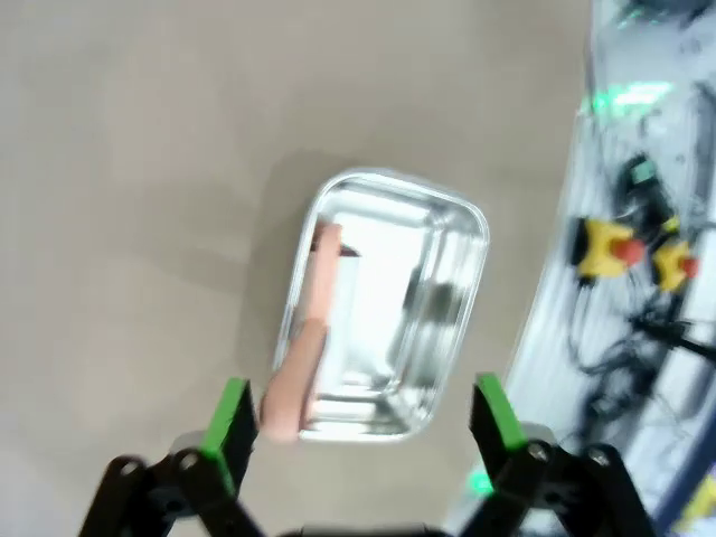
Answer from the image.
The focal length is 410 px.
Tell me the distance between the camera and pixel 142,349. No need to be exact. -> approximately 0.28 m
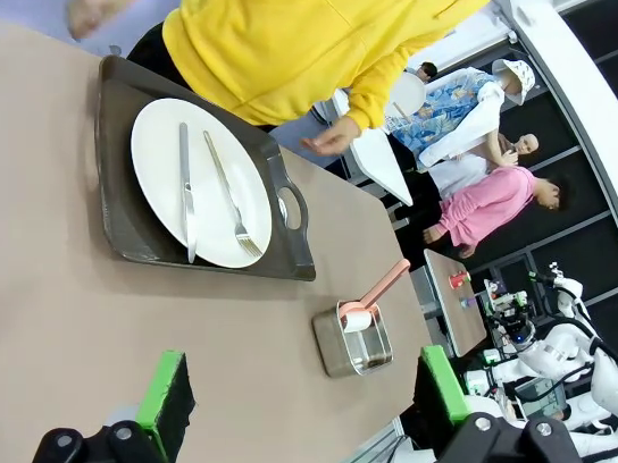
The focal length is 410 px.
Tell me the distance between the camera and the plate at pixel 209,159. No need to be exact. -> approximately 0.58 m
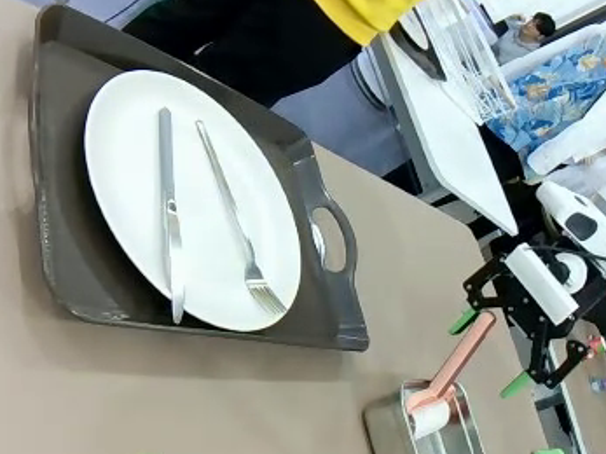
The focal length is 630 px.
Tell me the distance between the camera and the tray at pixel 63,268. No need to be exact. -> approximately 0.42 m
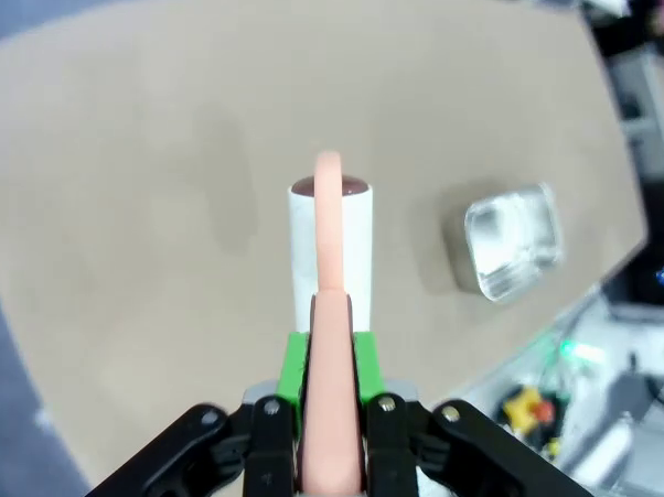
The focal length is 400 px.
Tell me the distance between the camera and pixel 559,279. No need to be exact. -> approximately 0.62 m
